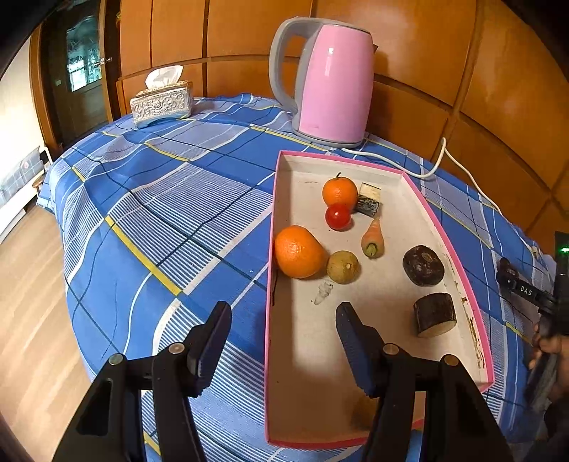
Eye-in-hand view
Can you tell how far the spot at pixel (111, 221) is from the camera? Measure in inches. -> 7.8 inches
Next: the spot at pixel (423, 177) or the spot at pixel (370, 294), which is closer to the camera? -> The spot at pixel (370, 294)
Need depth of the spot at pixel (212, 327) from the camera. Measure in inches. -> 3.6 inches
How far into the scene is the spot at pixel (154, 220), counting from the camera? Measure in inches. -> 8.2 inches
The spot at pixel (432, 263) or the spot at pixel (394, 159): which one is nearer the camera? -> The spot at pixel (432, 263)
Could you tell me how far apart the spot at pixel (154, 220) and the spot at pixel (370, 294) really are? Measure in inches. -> 9.0 inches
